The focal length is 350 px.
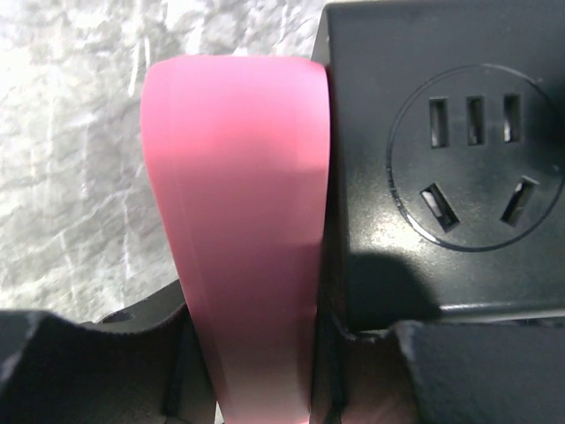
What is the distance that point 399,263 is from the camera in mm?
64

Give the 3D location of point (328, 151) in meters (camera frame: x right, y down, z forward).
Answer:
(0.008, -0.011, 0.061)

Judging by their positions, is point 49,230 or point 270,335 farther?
point 49,230

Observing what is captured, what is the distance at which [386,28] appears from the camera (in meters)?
0.063

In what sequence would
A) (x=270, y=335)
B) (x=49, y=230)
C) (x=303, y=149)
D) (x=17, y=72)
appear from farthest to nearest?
(x=49, y=230)
(x=17, y=72)
(x=270, y=335)
(x=303, y=149)

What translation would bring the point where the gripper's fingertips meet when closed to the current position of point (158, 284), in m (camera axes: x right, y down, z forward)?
(-0.070, 0.026, 0.064)

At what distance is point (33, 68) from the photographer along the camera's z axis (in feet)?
0.505

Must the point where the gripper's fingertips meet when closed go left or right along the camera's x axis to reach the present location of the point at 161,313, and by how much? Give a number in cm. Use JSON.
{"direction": "left", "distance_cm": 2.2}

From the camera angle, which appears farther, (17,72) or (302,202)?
(17,72)

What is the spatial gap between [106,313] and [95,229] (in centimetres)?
5.1

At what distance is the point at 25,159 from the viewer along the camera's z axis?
160mm

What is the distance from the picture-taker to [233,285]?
74mm

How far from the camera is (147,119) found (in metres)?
0.057

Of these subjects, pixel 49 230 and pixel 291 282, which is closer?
pixel 291 282

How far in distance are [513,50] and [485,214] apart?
0.030 m

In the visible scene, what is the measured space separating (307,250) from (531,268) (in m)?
0.042

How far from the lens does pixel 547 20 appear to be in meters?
0.061

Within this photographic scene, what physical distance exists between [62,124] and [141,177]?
45 millimetres

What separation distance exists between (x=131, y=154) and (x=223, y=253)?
0.142 metres

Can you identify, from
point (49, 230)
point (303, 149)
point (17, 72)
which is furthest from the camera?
point (49, 230)

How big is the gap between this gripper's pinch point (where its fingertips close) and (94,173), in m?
0.103

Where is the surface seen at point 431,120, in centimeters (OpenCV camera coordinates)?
(2.8, -1.7, 6.4)

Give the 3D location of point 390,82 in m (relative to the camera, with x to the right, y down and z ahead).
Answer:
(0.020, -0.024, 0.062)

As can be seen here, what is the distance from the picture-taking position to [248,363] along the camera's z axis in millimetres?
90

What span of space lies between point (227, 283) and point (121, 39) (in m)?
0.156

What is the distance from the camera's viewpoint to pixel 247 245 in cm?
6.9

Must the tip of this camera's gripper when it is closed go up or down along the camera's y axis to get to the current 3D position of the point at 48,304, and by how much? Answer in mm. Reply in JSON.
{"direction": "down", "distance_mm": 30}
